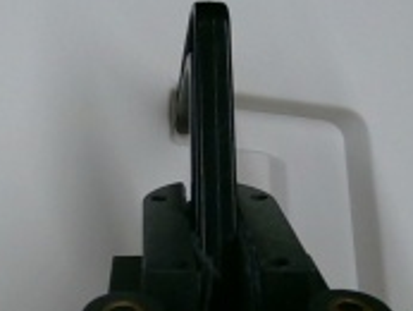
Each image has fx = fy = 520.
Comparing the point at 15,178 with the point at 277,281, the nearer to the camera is the point at 277,281.
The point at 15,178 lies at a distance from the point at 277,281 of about 7.6 centimeters.
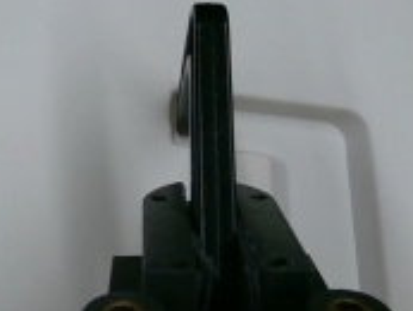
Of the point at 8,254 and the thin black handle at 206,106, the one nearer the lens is the thin black handle at 206,106.
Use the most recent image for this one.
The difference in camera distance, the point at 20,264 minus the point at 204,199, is 4.6 centimeters.
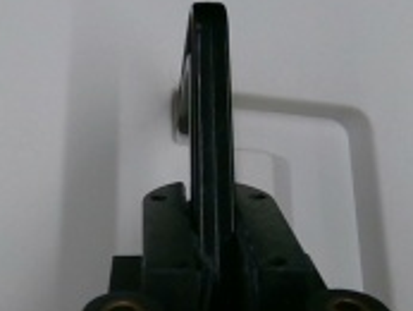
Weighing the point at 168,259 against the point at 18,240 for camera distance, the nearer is the point at 168,259.
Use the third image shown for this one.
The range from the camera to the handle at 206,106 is 9.1 centimeters.
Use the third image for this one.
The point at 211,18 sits 9.6 centimeters from the camera.
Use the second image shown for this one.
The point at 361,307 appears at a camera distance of 7.2 centimeters.
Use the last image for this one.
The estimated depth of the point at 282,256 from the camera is 7.6 centimeters.
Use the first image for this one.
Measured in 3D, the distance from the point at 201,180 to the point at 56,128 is 6.0 centimeters.
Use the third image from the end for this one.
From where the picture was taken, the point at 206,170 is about 8.8 centimeters away.
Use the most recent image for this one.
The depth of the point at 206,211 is 8.6 centimeters.
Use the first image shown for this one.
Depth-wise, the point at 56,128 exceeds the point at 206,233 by 4.8 centimeters.
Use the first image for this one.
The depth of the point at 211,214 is 8.5 centimeters.
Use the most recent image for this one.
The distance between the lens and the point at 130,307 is 6.7 centimeters.
